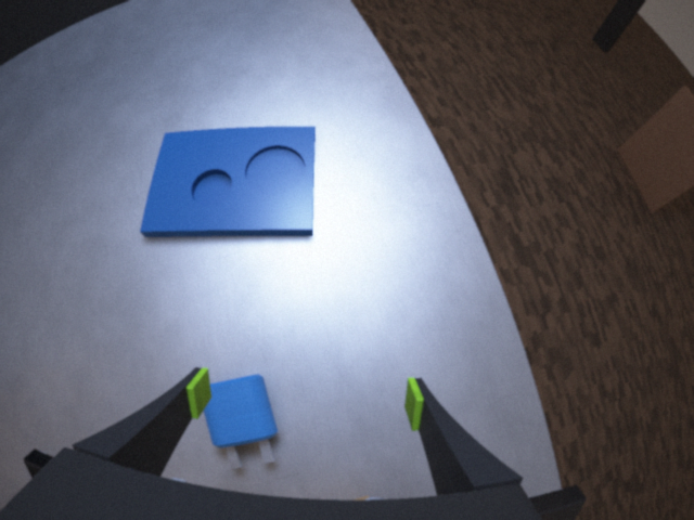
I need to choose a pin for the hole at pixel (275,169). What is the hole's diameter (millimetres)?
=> 46 millimeters
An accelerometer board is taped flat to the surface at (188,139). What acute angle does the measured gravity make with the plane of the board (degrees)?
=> 90°
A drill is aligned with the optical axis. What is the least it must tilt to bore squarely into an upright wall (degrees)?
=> 71°
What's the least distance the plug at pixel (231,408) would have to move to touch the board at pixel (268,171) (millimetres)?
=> 98 millimeters
